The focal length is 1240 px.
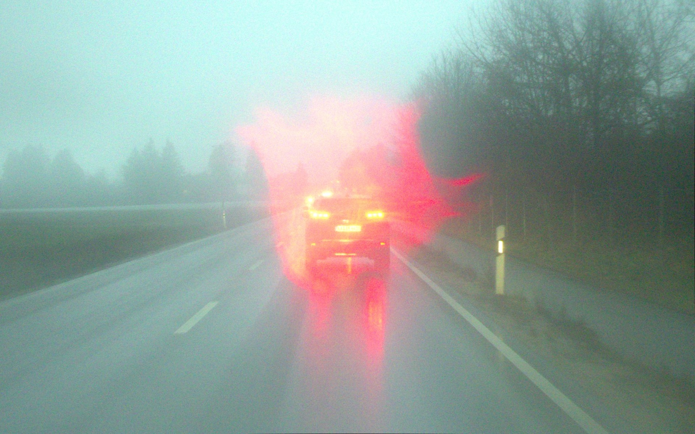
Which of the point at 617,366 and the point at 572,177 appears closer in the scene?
the point at 617,366

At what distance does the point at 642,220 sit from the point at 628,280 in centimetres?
1278

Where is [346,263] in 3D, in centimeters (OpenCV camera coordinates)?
(3, 99, 2463)

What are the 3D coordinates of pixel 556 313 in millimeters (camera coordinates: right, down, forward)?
(2868, 1351, 16808)

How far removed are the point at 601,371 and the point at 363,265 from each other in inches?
513

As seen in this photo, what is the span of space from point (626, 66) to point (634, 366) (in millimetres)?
32172

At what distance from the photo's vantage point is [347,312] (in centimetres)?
2450

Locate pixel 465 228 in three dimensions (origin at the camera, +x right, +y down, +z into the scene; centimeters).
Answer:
(186, 24, 1921)

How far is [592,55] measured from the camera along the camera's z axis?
4337 cm

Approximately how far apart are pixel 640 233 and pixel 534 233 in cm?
1868

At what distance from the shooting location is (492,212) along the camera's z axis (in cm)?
1920

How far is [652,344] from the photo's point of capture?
14161 millimetres

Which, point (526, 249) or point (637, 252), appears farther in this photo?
point (637, 252)

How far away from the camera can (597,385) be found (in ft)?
34.6

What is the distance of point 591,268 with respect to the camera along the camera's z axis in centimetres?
2786

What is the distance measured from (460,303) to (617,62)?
80.0 feet

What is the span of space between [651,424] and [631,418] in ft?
1.00

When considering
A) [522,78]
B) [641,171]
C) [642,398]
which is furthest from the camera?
[522,78]

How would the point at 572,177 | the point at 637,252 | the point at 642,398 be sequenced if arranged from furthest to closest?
the point at 572,177 > the point at 637,252 > the point at 642,398

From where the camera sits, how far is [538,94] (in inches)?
2061

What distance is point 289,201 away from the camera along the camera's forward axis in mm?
24569

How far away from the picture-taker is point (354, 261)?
2450 cm

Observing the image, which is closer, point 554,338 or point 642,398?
point 642,398
